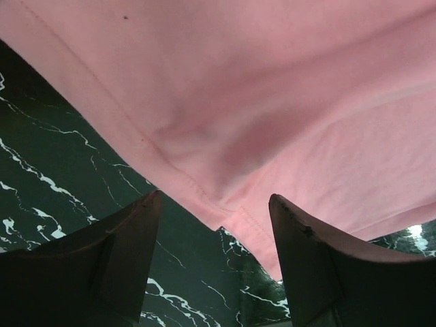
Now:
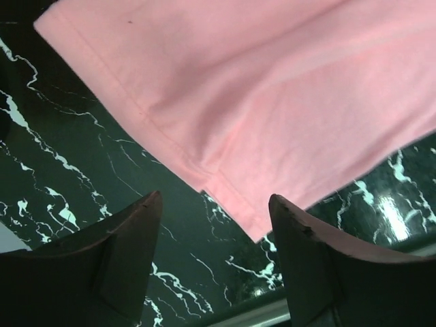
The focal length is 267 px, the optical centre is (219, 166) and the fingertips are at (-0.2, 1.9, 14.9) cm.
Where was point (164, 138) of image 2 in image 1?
[174, 170]
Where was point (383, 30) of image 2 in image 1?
out of view
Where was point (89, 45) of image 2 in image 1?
[68, 49]
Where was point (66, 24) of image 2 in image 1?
[31, 19]
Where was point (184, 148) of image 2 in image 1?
[199, 182]
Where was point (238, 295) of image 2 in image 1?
[251, 319]
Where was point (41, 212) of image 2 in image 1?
[30, 232]
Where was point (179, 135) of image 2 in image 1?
[193, 167]
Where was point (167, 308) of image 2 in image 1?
[174, 323]
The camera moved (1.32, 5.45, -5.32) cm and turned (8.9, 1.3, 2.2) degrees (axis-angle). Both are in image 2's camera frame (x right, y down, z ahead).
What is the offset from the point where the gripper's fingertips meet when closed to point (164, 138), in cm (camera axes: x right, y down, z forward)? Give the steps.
Same point in image 1: (174, 170)
Lens distortion: small
With the camera's turn undone = (174, 170) rotated by (-8.9, -1.3, -2.2) degrees = (168, 214)
Disparity in y = 214 - 138 = 76 px
Pixels from centre = 214 - 166 = 48 px
Depth = (focal length * move down - pixels from centre * move ahead) / disparity = (267 * 5.45 - 48 * (-5.32)) / 76 = (1455.15 - (-255.36)) / 76 = 1710.51 / 76 = 22.5 cm
Right of the camera = (x - centre x) * depth / focal length = (164 - 219) * 22.5 / 267 = -4.6 cm
Down from the camera = (y - centre y) * depth / focal length = (138 - 166) * 22.5 / 267 = -2.4 cm
From the fingertips = (right, down, depth) - fingertips = (-4.6, -2.4, 22.5) - (-0.2, 1.9, 14.9) = (-4.4, -4.3, 7.6) cm
Between the fingers? no
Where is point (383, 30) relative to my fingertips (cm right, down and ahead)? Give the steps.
Same point in image 1: out of view, so can't triangulate
Depth ≈ 18.9 cm
Right of the camera ≈ 11.9 cm
Down from the camera ≈ -9.7 cm
From the fingertips = (right, down, depth) - fingertips = (11.9, -9.7, 18.9) - (-0.2, 1.9, 14.9) = (12.1, -11.6, 4.0) cm
Between the fingers? no
